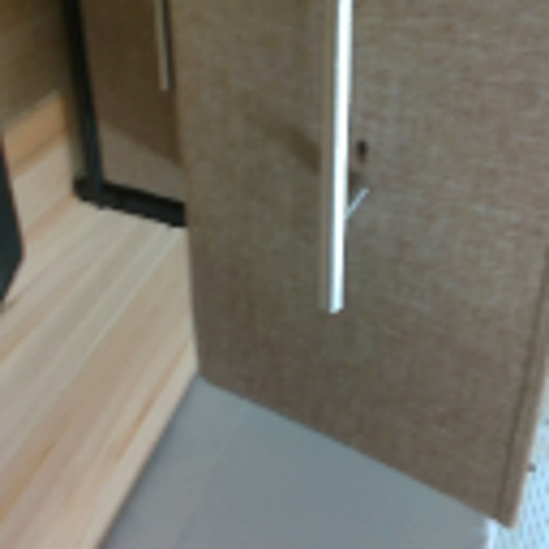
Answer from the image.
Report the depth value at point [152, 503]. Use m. 0.720m.
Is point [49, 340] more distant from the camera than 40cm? Yes.
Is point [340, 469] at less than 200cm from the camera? Yes.
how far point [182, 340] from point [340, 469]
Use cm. 28.1cm.
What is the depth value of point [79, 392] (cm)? 60.2cm.
